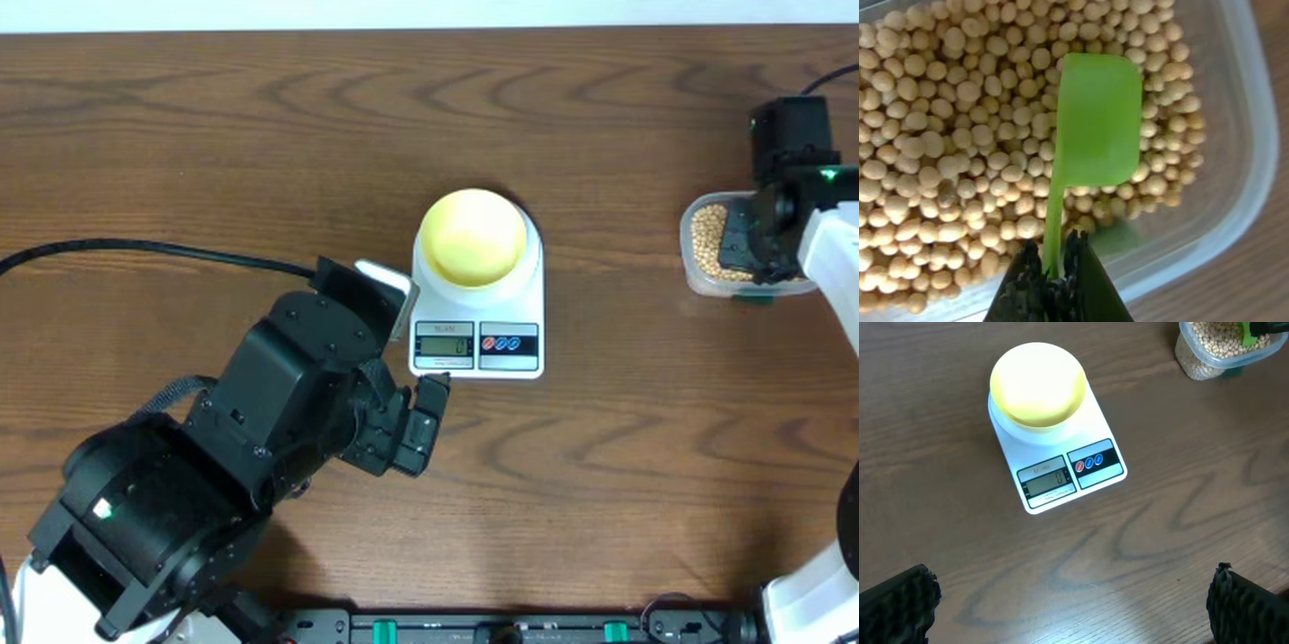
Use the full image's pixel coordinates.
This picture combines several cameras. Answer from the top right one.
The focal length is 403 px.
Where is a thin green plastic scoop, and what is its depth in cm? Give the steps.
Position in the image: (1096, 135)
Edges: (1053, 164), (1133, 172)
Span in pixels = √((1133 - 1053)² + (172 - 164)²) = 80 px
Real span ≈ 2.3 cm
Distance from the camera = focal length × real span / span in pixels = 403 × 2.3 / 80 = 11.6 cm
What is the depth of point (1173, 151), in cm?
14.2
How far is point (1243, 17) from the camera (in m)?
0.118
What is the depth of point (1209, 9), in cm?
12.3
